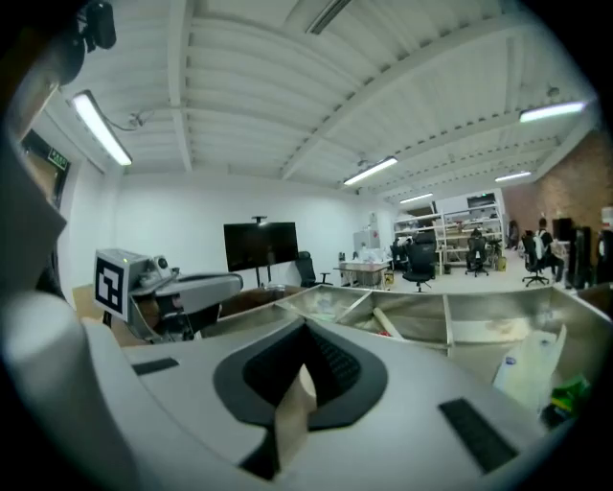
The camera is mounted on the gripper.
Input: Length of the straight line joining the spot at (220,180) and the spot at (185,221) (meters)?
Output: 0.97 m
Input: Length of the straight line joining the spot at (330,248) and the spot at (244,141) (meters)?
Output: 2.79 m
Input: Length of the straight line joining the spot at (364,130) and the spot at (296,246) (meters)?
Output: 2.24 m
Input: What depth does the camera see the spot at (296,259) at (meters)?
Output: 2.67 m
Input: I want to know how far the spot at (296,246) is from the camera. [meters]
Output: 2.67 m
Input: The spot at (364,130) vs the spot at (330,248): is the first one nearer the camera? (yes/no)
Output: yes
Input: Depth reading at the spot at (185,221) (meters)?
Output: 2.08 m
